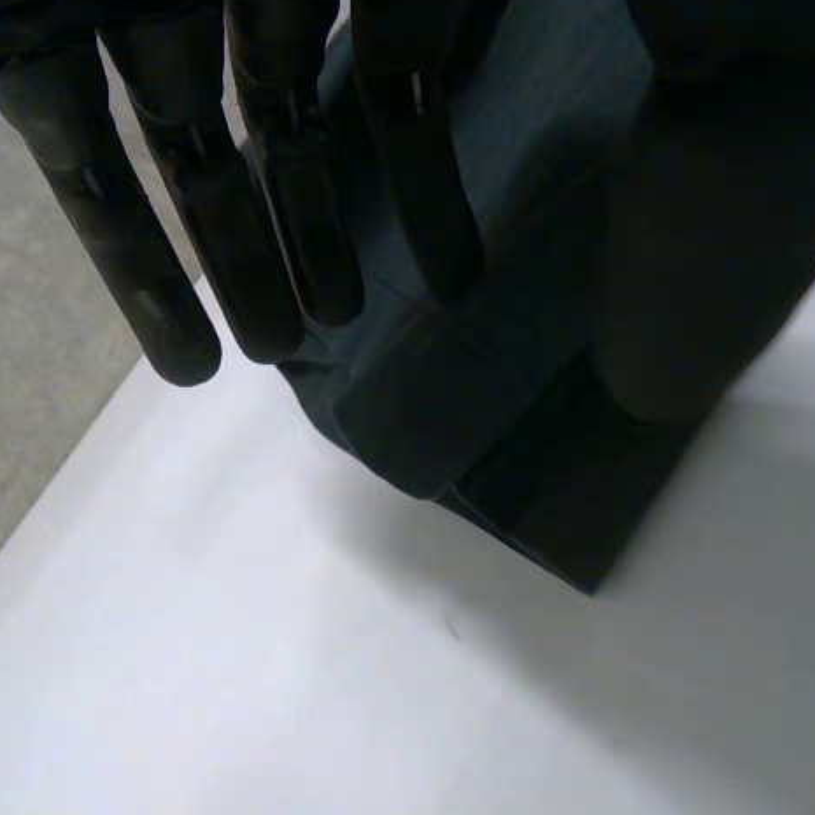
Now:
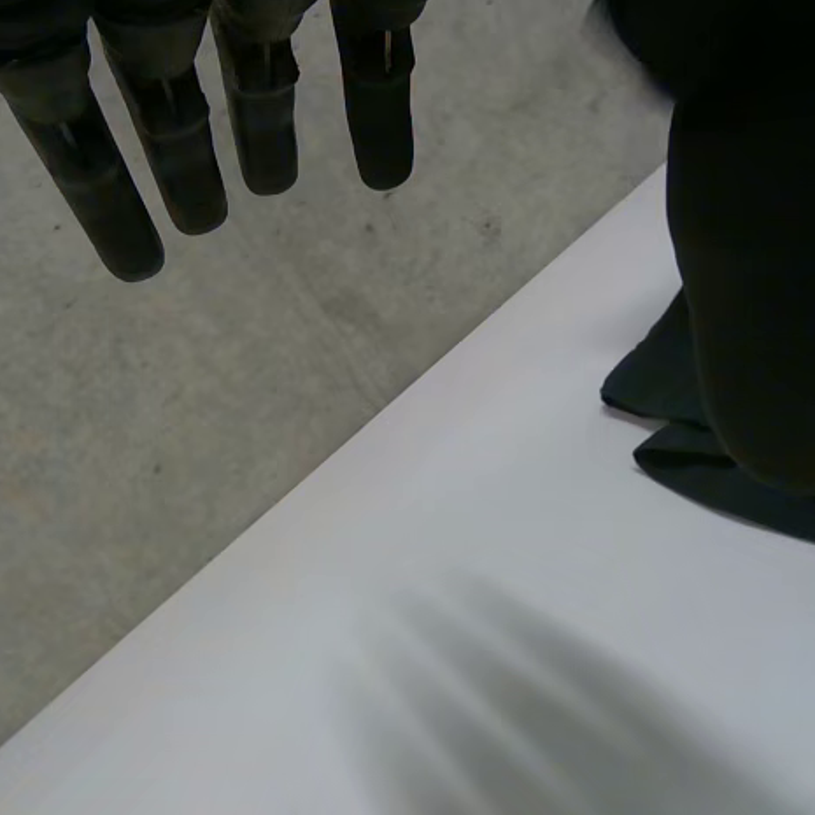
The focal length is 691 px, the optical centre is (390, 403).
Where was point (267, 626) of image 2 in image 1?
[111, 504]
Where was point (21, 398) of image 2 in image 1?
out of view
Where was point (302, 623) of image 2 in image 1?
[140, 489]
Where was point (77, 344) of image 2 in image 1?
out of view
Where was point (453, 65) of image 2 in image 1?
out of view
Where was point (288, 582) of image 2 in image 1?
[130, 454]
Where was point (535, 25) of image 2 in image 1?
out of view
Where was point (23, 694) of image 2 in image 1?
out of view
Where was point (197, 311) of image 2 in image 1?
out of view
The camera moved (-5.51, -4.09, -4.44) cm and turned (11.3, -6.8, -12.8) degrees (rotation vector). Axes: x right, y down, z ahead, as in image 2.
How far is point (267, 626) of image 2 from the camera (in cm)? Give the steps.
In image 1: (111, 504)
Lens distortion: small
Corrected for the turn = (111, 504) rotated by (-11.3, 6.8, 12.8) degrees = (163, 584)
Parallax in x = 163 - 267 = -104 px
Pixels from centre = 163 - 390 = -227 px
Depth = (focal length · move right - pixels from centre · move ahead) / parallax = (691 · (-5.51) - (-227) · (-4.44)) / (-104) = (-3807.41 - 1007.88) / (-104) = -4815.29 / (-104) = 46.3 cm
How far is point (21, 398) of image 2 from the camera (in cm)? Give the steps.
In image 1: out of view, so can't triangulate
Estimated depth ≈ 58.9 cm
